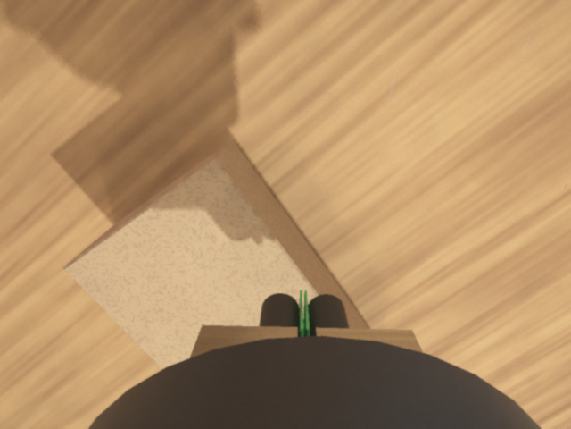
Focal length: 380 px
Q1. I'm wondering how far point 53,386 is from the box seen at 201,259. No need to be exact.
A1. Straight line: 14 cm.

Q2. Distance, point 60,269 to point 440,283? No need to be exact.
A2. Around 19 cm, point to point.

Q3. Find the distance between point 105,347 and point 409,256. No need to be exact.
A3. About 16 cm apart.

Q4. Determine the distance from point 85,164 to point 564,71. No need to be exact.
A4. Looks like 21 cm.

